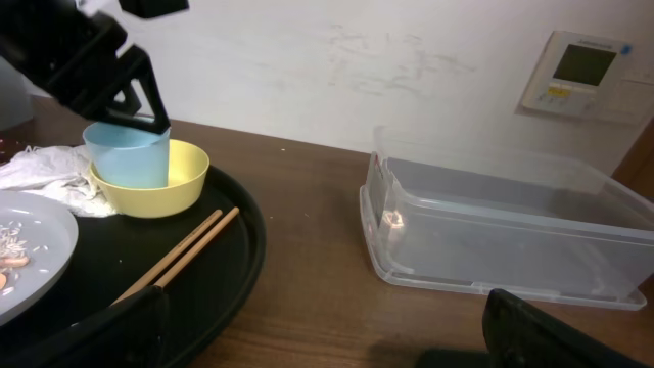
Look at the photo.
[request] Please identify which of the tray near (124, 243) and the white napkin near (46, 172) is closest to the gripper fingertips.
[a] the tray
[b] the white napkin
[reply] a
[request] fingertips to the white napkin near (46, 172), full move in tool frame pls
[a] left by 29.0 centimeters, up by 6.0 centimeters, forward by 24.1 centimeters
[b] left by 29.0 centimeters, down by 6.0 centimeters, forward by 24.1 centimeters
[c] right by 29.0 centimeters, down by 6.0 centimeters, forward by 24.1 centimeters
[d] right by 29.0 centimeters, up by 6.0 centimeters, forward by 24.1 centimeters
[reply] b
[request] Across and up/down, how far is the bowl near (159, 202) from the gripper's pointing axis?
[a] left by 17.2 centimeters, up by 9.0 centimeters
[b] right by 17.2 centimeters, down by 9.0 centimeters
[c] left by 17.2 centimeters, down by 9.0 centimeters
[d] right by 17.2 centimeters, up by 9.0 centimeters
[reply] c
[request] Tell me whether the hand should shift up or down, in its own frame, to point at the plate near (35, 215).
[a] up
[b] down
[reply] b
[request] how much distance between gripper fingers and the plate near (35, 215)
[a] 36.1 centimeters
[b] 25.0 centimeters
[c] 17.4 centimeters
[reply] a
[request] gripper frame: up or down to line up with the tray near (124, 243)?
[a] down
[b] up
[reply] a
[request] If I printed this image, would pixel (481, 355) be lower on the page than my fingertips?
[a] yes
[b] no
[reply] a
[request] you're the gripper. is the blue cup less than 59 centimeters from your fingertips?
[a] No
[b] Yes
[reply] b
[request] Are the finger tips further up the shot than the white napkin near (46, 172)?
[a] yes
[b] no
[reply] b
